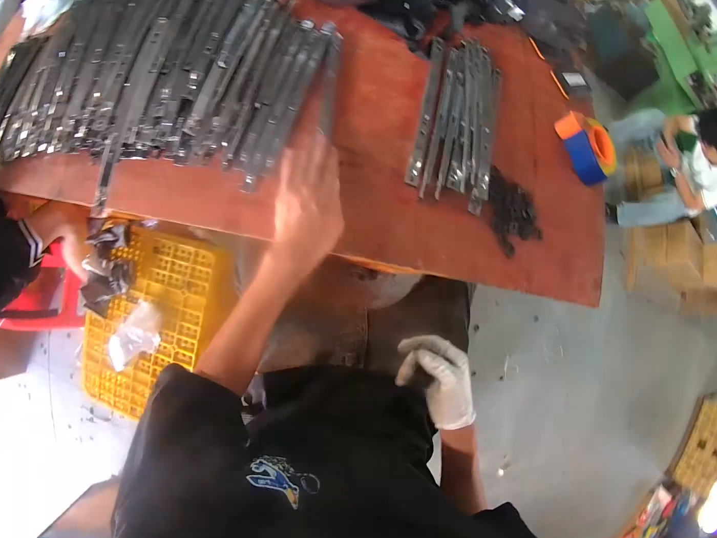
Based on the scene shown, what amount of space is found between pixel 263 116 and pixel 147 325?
0.671m

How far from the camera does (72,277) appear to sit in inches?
31.47

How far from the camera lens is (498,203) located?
459 millimetres

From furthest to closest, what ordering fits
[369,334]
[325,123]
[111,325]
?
[111,325]
[369,334]
[325,123]

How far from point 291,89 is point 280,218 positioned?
20.2cm

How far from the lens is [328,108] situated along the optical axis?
1.369 feet

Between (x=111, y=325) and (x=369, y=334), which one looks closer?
(x=369, y=334)

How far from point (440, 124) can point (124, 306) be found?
0.904 meters

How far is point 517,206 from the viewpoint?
46.2 centimetres

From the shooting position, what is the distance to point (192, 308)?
2.444 ft

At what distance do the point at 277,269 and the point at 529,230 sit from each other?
398 mm

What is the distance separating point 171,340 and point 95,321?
27.3 centimetres

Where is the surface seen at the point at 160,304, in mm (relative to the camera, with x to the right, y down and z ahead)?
(-526, 103, 727)

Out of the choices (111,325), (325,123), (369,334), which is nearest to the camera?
(325,123)

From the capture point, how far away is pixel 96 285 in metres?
0.644

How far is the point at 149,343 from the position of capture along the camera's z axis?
684 mm

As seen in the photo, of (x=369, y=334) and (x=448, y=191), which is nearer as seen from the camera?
(x=448, y=191)

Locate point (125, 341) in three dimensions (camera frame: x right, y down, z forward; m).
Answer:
(-0.605, 0.203, 0.654)

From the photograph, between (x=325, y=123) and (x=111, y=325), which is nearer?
(x=325, y=123)

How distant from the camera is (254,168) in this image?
0.409 metres

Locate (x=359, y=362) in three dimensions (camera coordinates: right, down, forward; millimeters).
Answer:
(4, 161, 529)

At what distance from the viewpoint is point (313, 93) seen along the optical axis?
16.21 inches

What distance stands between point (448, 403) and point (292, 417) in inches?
9.07
